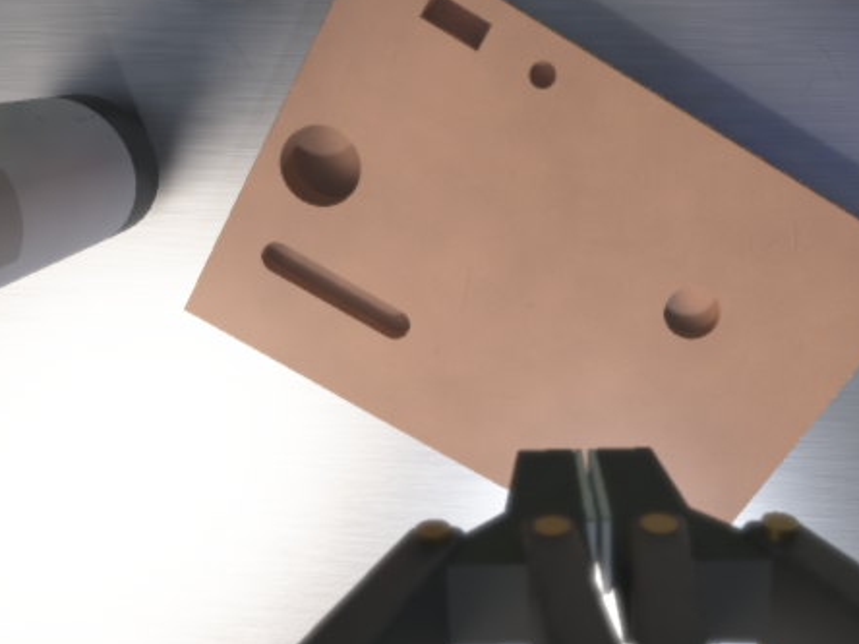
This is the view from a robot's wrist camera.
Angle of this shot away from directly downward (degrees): 23
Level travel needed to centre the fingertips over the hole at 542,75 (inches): 2.4
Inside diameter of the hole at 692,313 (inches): 0.7
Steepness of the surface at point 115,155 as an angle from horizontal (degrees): 90
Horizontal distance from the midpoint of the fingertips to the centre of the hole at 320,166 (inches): 3.3
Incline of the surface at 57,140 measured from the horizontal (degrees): 90
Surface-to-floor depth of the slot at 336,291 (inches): 0.3
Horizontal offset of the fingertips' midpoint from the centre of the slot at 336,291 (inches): 3.0
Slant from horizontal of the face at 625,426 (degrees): 0
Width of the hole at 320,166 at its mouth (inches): 1.0
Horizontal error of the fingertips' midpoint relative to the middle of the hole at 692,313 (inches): 1.5
